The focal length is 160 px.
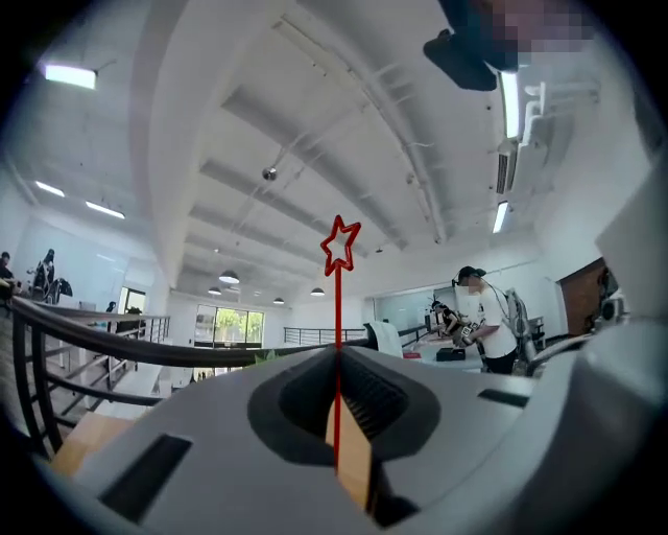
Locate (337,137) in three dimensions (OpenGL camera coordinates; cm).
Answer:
(5.1, 191.6, -193.4)

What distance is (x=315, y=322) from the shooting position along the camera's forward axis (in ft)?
22.098

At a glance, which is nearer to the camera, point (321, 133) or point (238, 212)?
point (321, 133)

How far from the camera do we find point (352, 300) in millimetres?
6013

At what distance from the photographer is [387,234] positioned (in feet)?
13.539

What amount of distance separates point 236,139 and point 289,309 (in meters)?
7.217

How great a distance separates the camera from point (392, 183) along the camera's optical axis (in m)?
2.708

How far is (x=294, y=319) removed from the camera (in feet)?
24.515

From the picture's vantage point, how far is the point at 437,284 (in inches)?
167.27

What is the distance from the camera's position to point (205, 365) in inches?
19.53

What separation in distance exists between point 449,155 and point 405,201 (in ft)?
4.388

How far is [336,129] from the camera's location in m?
1.806

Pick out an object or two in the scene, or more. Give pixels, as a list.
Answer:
- red star stick (338, 304)

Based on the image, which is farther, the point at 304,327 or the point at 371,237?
the point at 304,327

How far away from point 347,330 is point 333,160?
17.982ft

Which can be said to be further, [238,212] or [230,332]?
[230,332]

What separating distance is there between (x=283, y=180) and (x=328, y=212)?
4.370 feet

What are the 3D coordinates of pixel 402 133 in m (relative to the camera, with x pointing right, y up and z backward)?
(0.885, 1.747, -1.587)
